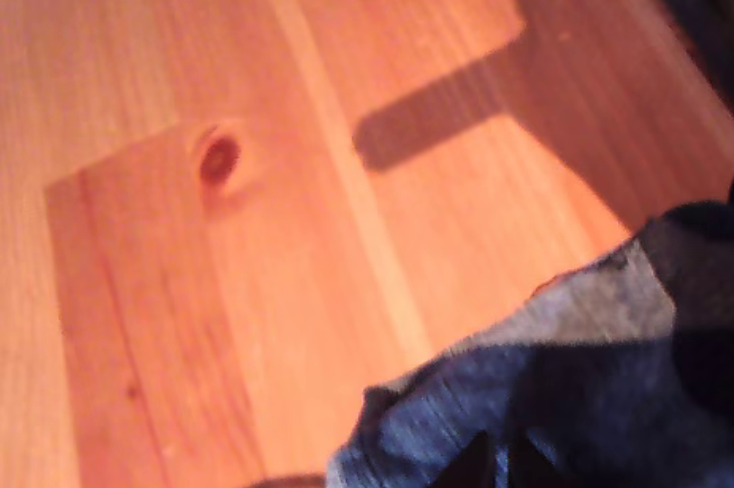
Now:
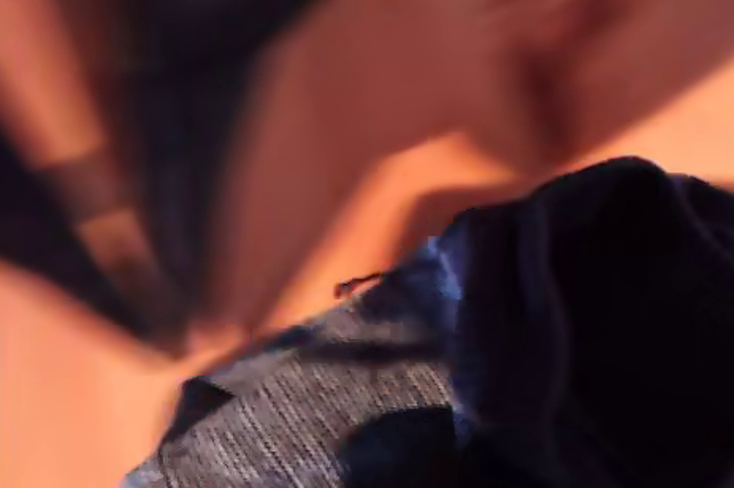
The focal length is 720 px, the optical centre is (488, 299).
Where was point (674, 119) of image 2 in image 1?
out of view
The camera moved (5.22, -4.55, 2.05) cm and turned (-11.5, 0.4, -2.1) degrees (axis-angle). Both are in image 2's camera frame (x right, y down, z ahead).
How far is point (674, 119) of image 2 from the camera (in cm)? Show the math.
Match in image 1: out of view, so can't triangulate
Estimated depth ≈ 14.6 cm
